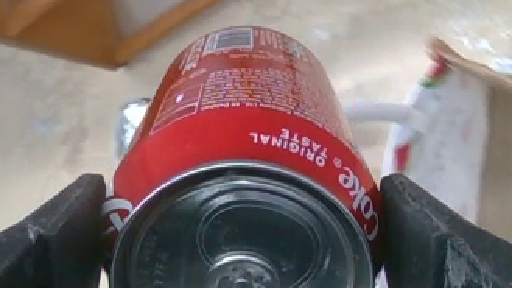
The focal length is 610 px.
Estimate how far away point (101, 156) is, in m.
0.687
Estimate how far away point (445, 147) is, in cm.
39.7
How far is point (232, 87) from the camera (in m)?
0.139
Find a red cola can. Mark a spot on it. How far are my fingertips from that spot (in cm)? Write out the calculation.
Where the fingertips would meet: pixel (245, 186), depth ≈ 15.0 cm
Red cola can: pixel (241, 210), depth ≈ 11.9 cm
Ahead = object depth - fingertip depth = 11.9 - 15.0 = -3.1 cm
Right of the fingertips ≈ 0.0 cm
Down from the fingertips ≈ 0.1 cm
Distance = √(ahead² + right² + down²) = √((-3.1)² + 0.0² + 0.1²) = 3.1 cm
